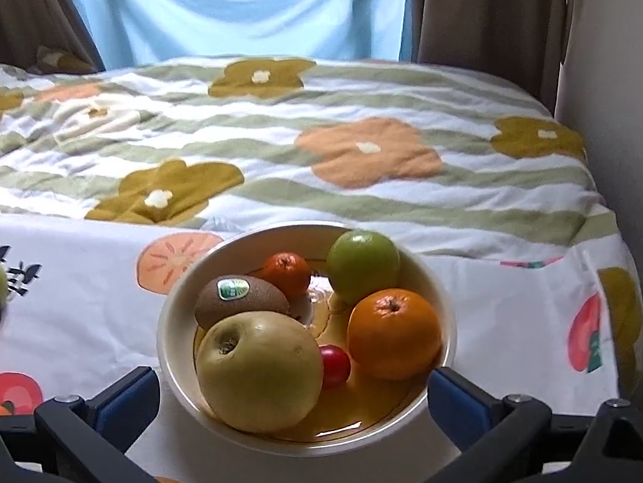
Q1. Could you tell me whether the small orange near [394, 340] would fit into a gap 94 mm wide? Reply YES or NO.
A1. YES

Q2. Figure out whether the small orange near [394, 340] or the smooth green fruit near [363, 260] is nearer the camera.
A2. the small orange

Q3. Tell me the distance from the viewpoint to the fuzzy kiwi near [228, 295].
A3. 298 mm

